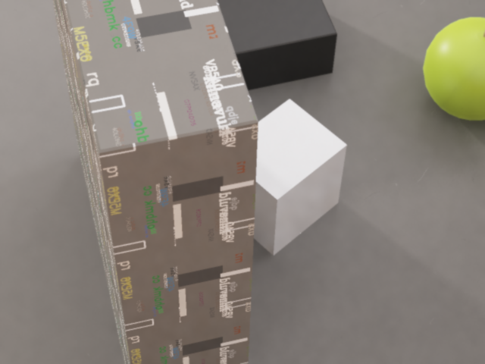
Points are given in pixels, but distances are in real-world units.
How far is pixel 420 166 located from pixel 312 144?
102 mm

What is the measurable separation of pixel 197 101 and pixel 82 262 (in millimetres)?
308

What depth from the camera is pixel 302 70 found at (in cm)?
76.3

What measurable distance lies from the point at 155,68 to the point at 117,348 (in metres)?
0.28

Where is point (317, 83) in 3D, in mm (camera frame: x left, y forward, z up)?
(-52, 770, 68)

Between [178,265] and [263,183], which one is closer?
[178,265]

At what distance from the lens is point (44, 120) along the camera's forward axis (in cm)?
74.7

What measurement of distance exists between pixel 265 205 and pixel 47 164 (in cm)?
16.0

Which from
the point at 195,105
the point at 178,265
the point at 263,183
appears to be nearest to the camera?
the point at 195,105

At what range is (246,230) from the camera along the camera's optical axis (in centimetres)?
44.8

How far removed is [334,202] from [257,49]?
0.376 feet

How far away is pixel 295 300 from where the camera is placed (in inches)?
26.35

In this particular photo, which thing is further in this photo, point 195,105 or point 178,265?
point 178,265

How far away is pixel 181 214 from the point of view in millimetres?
427

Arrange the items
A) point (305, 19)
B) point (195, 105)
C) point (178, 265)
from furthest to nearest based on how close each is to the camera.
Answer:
1. point (305, 19)
2. point (178, 265)
3. point (195, 105)

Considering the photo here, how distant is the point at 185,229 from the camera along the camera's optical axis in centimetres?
43.6

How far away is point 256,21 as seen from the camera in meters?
0.75

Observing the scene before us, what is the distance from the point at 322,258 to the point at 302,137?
0.08 metres

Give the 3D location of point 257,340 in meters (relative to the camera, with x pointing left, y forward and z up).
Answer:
(-0.009, 0.654, -0.093)

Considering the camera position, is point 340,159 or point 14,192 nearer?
point 340,159

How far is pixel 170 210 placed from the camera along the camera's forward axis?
42.3cm

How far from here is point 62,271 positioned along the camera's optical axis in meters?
0.68

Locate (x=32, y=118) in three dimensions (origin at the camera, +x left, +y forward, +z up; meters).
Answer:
(0.141, 0.748, 0.043)
